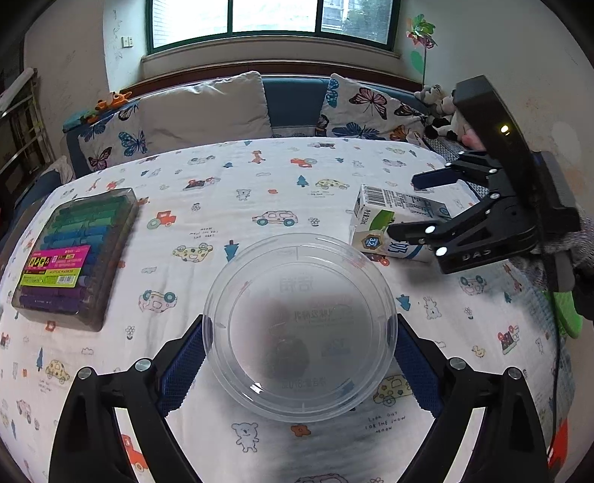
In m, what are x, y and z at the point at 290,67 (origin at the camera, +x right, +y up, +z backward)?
(-0.040, 1.045, -1.106)

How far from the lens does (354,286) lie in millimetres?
127

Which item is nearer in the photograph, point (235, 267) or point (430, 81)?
point (235, 267)

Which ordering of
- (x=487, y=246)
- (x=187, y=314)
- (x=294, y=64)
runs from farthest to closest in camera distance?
(x=294, y=64) > (x=187, y=314) > (x=487, y=246)

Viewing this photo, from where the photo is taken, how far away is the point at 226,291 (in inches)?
4.96

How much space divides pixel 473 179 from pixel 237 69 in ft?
4.599

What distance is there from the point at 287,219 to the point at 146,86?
148.1 cm

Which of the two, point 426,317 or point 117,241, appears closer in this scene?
point 426,317

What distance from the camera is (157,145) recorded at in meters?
0.835

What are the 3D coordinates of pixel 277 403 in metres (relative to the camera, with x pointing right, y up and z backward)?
(-0.010, -0.078, -0.093)

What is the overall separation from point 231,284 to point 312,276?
0.047 meters

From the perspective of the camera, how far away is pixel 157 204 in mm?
301

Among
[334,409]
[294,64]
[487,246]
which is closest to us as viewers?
[334,409]

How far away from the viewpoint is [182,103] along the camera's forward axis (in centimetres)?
79.0

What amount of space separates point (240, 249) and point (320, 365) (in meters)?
0.172

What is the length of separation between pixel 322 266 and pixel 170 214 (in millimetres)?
248

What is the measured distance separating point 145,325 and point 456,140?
142.7cm

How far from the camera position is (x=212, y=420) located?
5.18 inches

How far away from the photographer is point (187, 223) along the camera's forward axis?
10.82 inches

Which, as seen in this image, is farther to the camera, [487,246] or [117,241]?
[117,241]

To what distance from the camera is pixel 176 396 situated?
0.218 feet

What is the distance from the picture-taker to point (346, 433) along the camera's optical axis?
5.11 inches

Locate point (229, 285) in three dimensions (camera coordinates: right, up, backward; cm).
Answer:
(-3.8, -2.5, -12.8)
